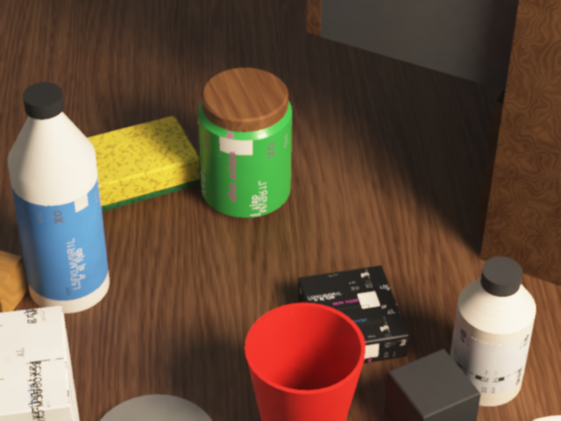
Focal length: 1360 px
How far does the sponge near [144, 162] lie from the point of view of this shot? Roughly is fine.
Estimated at 124 cm.
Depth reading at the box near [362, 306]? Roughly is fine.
Maybe 112 cm.
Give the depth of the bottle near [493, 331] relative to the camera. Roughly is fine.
It's 102 cm away.
